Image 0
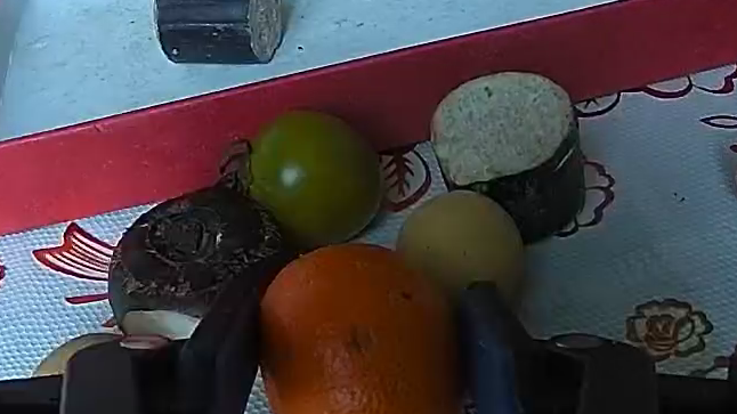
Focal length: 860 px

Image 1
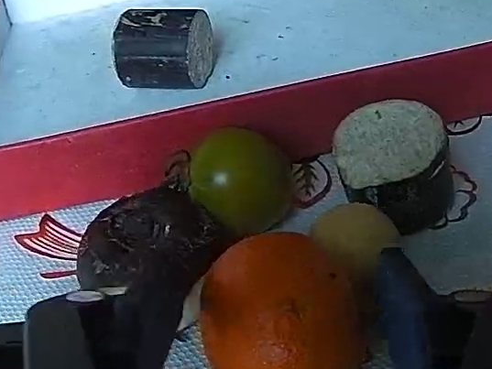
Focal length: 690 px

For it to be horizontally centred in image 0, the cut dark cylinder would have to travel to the left.
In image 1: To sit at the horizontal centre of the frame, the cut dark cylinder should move right.
